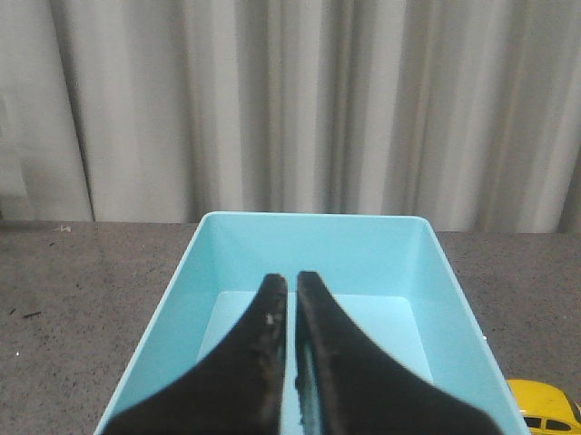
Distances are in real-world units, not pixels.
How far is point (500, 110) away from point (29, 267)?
65.4 cm

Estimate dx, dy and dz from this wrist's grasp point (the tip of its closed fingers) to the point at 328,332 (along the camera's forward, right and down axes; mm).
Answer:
(-36, 7, -9)

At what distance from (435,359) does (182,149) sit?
1.435 ft

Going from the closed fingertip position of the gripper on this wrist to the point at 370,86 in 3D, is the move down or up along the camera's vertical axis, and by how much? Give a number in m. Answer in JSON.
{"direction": "up", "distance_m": 0.184}

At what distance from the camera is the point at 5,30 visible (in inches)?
22.50

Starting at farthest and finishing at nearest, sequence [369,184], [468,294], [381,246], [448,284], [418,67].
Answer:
[369,184], [418,67], [468,294], [381,246], [448,284]

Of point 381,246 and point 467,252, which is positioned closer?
point 381,246

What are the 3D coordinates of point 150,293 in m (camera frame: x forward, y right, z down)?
(0.528, -0.166, 0.110)

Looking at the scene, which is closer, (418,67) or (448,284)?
(448,284)

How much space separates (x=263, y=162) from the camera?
2.196 ft

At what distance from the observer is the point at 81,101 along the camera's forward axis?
2.070 ft

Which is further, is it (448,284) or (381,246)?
(381,246)

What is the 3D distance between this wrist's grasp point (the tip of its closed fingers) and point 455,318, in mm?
284

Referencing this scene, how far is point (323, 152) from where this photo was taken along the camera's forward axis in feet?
2.07

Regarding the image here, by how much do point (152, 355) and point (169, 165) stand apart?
0.37 metres

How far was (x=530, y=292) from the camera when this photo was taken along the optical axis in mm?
542

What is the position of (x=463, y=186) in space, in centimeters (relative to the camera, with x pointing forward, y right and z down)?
(63.7, 24.4, -1.9)

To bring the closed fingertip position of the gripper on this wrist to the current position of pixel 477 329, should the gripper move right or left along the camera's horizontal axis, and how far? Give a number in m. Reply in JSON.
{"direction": "right", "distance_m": 0.134}

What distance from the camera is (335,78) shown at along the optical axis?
60.7 cm

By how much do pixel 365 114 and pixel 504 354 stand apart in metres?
0.34

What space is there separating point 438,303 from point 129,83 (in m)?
0.47

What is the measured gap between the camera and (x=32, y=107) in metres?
0.61

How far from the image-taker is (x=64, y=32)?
1.975ft

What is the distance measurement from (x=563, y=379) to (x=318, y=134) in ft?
1.28

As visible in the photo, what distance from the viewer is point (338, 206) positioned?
2.265 ft

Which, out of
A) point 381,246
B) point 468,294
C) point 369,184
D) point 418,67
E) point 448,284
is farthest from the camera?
point 369,184

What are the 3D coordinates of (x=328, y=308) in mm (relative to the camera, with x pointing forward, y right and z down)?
(90, 7, 22)
